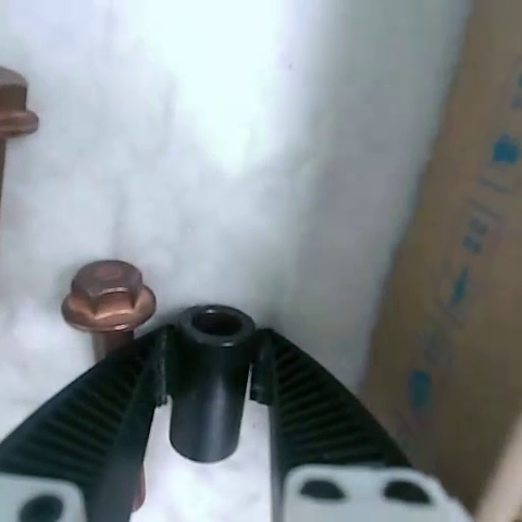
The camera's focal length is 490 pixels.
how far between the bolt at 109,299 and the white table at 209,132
My estimate is 3.9 cm.
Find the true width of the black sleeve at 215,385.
roughly 1.8 cm
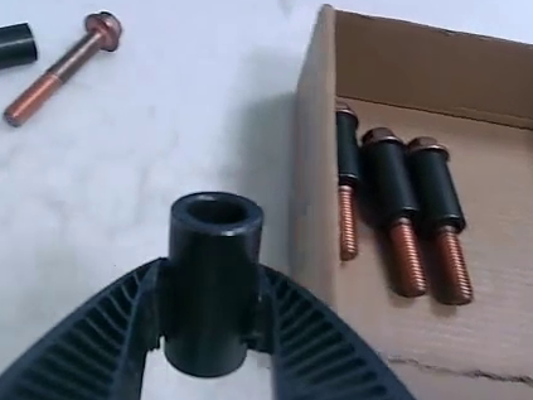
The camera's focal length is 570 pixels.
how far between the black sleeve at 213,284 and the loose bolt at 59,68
My estimate is 18.5 cm.
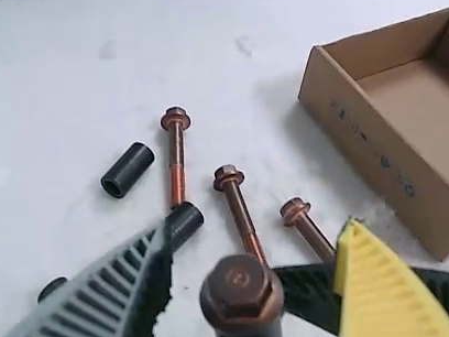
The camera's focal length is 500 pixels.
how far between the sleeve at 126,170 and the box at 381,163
My estimate is 15.9 cm.
